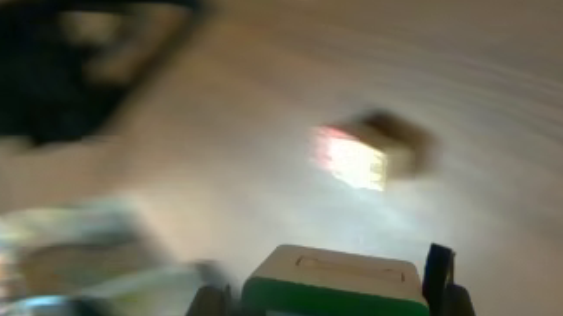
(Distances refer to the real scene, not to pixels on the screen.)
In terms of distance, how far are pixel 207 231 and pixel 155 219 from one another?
166 mm

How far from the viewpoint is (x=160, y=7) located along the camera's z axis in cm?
24.7

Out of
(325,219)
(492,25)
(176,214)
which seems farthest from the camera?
(176,214)

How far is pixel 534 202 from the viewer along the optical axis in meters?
0.327

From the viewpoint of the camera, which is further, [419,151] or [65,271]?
[65,271]

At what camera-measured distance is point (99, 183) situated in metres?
1.002

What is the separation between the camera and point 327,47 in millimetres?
449

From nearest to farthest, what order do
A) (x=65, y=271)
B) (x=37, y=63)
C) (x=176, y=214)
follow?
(x=37, y=63)
(x=176, y=214)
(x=65, y=271)

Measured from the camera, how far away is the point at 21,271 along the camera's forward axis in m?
2.360

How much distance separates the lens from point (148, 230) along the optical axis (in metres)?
0.859

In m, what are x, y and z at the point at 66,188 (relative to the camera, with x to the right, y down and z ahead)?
(-0.364, 0.050, 0.979)

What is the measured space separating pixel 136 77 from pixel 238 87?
1.061 ft

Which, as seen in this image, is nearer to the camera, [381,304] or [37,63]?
[381,304]

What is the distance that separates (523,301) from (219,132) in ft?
1.216

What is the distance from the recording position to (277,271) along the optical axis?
85mm

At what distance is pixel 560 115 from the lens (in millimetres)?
302

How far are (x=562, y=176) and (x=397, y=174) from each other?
0.415 ft

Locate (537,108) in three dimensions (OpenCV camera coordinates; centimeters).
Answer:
(14.5, -2.8, 31.2)

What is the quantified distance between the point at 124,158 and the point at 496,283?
664mm

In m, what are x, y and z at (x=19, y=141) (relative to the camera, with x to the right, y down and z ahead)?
(-0.112, -0.008, 0.246)

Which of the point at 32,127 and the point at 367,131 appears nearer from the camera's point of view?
the point at 32,127

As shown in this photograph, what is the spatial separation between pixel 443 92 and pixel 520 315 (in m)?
0.146

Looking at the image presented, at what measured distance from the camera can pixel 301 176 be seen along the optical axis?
1.679ft
